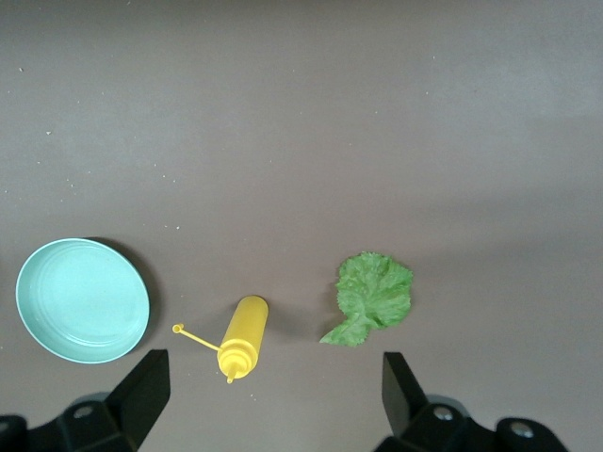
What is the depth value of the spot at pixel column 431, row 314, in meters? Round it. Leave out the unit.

0.56

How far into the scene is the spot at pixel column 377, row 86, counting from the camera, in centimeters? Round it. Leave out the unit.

49

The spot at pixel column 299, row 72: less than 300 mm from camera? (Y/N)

N.

